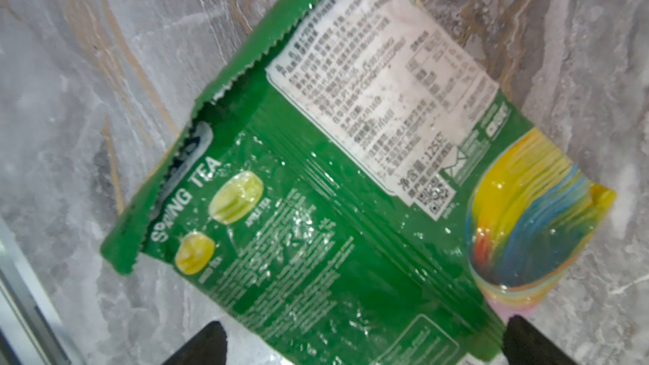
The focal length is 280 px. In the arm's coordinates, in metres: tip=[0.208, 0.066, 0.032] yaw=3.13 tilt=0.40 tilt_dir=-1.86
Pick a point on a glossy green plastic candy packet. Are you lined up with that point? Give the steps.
Glossy green plastic candy packet: pixel (340, 219)
Spot straight below the gripper: (362, 333)
Offset right in the picture ~ -0.007 m
Offset up in the picture ~ 0.037 m
Picture right, in the arm's axes = (cos(yaw), sin(yaw)) = (cos(3.13), sin(3.13)) = (-1.000, 0.012)
Picture up, in the arm's axes = (-sin(yaw), cos(yaw)) = (-0.012, -1.000)
Move = offset right * picture right + offset up * picture up = -0.007 * (-1.000, 0.012) + 0.037 * (-0.012, -1.000) = (0.007, -0.037) m
New position = tip + move = (0.208, 0.066) + (0.007, -0.037) = (0.215, 0.029) m
Length of the move = sqrt(0.007**2 + (-0.037)**2) = 0.038 m
Lined up (within 0.02 m)? 0.038 >= 0.02, so no
